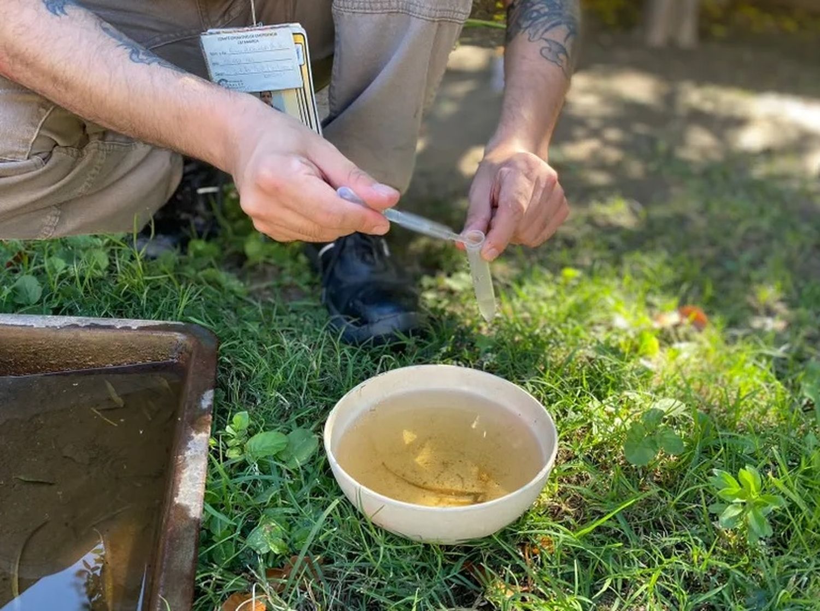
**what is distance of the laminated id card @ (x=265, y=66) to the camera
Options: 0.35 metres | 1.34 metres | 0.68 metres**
1.34 metres

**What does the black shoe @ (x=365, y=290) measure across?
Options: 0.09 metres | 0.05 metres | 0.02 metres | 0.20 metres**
0.09 metres

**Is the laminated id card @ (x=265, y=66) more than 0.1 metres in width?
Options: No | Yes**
No

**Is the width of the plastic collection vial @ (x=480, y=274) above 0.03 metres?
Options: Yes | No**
No

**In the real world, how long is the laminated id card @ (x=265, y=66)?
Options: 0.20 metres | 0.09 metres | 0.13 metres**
0.13 metres

